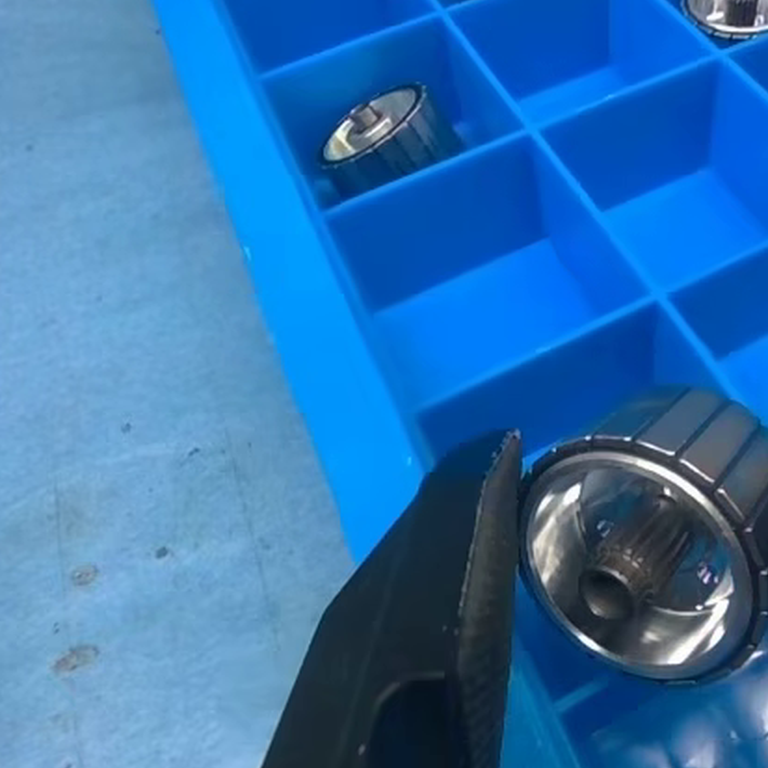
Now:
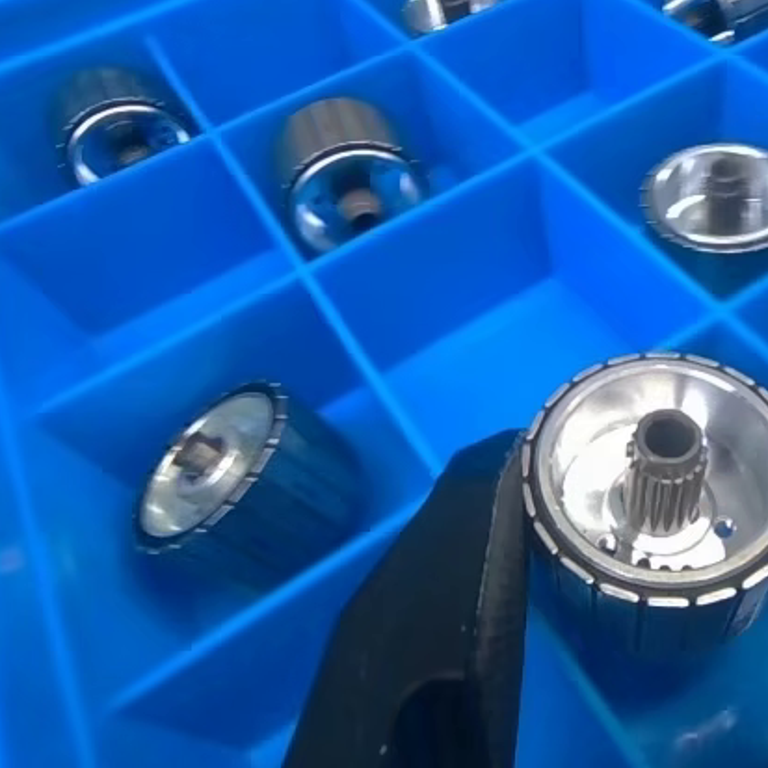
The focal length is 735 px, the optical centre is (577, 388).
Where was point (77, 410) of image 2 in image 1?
[286, 80]
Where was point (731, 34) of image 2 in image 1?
out of view
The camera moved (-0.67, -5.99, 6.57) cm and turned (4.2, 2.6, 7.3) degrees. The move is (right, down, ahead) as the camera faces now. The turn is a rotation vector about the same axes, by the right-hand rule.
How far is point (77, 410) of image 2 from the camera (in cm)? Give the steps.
Same point in image 1: (286, 80)
Lens distortion: too large to triangulate
Estimated depth ≈ 12.6 cm
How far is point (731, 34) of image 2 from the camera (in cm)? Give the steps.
Same point in image 1: out of view, so can't triangulate
Estimated depth ≈ 19.0 cm
